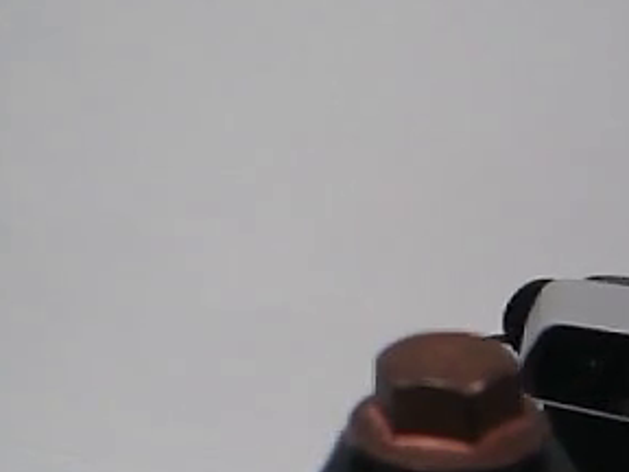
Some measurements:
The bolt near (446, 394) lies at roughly 9.8 cm from the camera.
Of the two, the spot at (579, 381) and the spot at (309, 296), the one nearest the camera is the spot at (579, 381).
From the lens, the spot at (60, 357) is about 76.3 cm away.
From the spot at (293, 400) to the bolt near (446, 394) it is 64.1 cm.
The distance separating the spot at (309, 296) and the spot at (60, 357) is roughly 17.9 cm.
